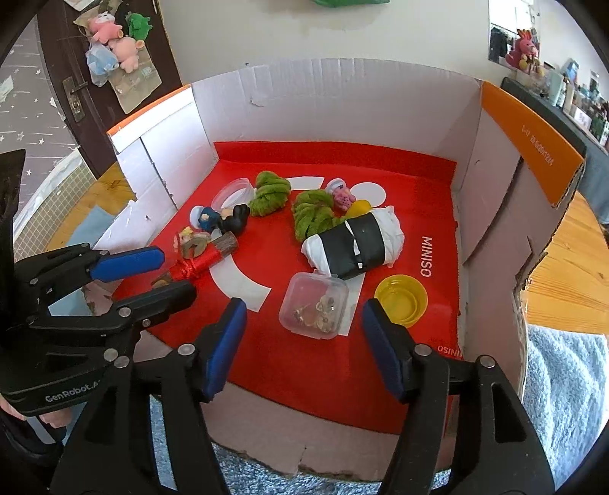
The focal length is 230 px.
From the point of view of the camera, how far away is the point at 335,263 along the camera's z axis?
0.137 m

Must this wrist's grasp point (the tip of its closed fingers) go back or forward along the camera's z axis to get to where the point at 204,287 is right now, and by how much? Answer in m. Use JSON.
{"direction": "forward", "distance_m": 0.025}

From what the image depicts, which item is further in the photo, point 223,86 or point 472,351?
point 223,86

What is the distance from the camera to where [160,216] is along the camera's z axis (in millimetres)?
207

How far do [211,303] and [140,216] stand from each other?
0.389ft

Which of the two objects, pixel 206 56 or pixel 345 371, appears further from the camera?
pixel 206 56

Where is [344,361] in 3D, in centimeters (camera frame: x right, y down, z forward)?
(2.2, 6.2, 11.1)

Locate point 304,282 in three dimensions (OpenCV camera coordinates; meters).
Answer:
(0.001, 0.022, 0.130)

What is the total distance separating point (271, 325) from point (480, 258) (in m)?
0.139

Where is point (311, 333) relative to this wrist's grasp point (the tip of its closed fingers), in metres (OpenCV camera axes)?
(0.004, 0.011, -0.012)

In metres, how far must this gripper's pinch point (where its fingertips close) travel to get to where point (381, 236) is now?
0.062

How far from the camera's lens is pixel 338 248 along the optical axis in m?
0.139

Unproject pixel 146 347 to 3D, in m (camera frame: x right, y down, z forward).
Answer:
(-0.105, 0.070, 0.121)

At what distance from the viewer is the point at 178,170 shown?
21.4cm

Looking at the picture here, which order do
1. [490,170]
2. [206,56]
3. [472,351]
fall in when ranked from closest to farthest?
[472,351], [490,170], [206,56]

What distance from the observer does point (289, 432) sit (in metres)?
0.089

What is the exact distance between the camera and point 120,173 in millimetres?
363

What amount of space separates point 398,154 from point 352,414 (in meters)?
0.198

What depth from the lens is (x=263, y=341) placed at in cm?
12.5

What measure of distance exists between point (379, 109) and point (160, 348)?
24.1 cm

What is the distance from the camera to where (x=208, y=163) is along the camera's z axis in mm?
253

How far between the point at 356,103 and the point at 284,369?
0.200 meters

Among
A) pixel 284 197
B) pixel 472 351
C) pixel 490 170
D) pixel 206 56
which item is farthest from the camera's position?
pixel 206 56

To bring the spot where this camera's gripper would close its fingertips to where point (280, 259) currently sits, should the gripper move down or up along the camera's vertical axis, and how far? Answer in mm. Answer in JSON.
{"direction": "up", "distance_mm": 25}

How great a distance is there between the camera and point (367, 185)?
200 mm

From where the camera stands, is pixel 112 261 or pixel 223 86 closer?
pixel 112 261

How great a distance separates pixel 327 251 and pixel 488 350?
108mm
